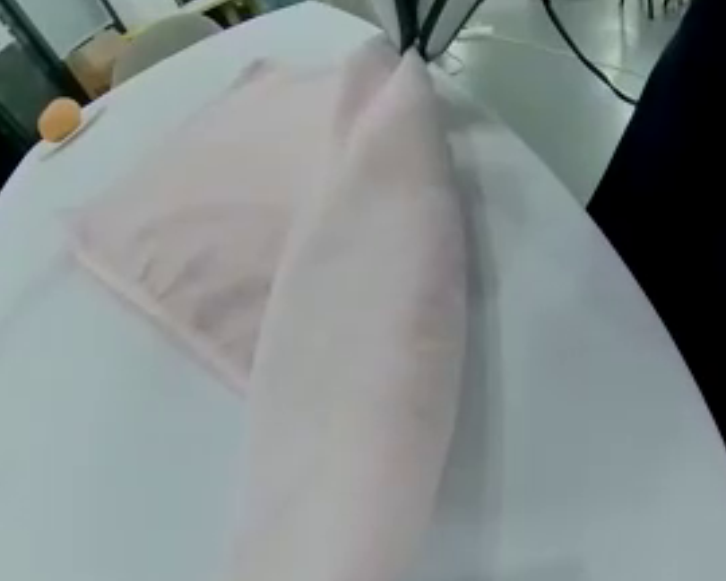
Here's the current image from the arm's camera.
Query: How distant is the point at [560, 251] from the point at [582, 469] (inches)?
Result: approximately 4.5 in
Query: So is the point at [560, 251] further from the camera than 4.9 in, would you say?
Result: yes
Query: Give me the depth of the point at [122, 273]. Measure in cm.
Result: approximately 29.1 cm
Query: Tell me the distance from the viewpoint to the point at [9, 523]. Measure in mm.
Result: approximately 170 mm
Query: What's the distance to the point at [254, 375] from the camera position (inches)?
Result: approximately 7.3 in
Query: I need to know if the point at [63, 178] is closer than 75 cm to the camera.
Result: yes
